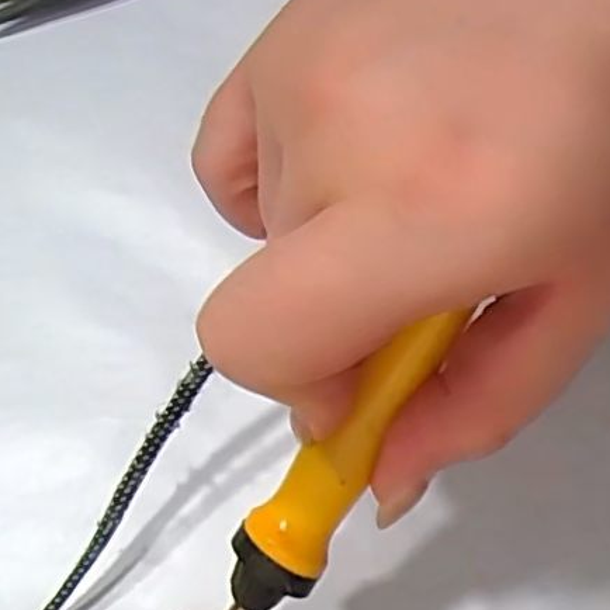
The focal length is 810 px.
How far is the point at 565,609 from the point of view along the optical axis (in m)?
0.239

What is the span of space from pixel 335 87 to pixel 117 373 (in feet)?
0.514

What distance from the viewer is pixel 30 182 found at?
0.971ft

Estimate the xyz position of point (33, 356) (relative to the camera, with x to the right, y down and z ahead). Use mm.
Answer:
(-89, 17, 261)

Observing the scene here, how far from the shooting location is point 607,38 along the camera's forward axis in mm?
133

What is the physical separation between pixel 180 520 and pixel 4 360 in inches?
3.06

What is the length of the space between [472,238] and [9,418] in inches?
6.95

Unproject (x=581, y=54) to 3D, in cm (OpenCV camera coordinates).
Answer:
(4.5, -4.1, 13.1)

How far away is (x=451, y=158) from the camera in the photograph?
0.126 meters

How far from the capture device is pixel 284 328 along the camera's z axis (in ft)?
0.437

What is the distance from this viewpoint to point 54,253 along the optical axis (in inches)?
11.05

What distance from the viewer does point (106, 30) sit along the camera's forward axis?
0.340 m

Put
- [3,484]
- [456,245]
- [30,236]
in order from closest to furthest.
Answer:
[456,245] → [3,484] → [30,236]

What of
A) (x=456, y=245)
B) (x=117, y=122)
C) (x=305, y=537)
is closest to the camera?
(x=456, y=245)

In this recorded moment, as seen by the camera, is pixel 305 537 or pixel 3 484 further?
pixel 3 484

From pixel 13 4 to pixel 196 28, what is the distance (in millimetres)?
79

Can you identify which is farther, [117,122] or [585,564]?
[117,122]

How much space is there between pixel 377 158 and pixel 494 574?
0.516ft

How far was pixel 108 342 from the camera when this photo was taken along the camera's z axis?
0.877ft

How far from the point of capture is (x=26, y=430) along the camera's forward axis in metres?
0.247

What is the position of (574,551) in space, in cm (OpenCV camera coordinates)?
(7.8, 7.2, 24.6)

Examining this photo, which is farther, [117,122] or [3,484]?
[117,122]

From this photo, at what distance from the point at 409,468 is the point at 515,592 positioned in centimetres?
8.9
